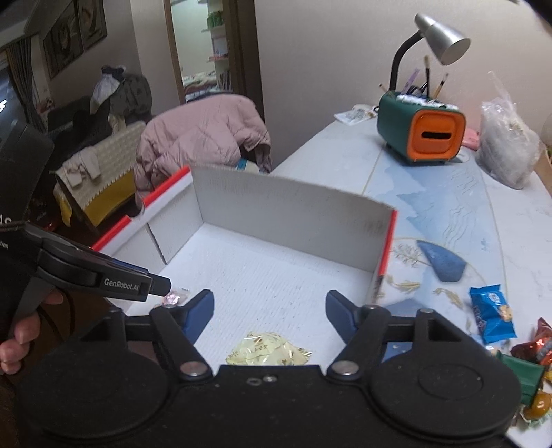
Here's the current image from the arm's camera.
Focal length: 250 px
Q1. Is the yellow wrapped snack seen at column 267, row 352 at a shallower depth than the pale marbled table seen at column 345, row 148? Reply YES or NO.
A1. YES

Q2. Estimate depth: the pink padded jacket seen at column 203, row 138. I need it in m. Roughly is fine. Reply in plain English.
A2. From the viewpoint of this photo, the pink padded jacket seen at column 203, row 138 is 0.86 m away.

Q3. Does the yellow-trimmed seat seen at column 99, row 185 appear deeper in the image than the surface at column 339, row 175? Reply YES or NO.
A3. YES

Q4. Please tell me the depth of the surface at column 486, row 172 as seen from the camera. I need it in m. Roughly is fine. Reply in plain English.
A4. The surface at column 486, row 172 appears at a camera distance of 0.49 m.

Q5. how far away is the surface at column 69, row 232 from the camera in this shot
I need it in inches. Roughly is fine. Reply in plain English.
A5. The estimated depth of the surface at column 69, row 232 from the camera is 59 in.

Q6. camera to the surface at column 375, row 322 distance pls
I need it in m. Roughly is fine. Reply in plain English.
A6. The surface at column 375, row 322 is at a depth of 0.08 m.

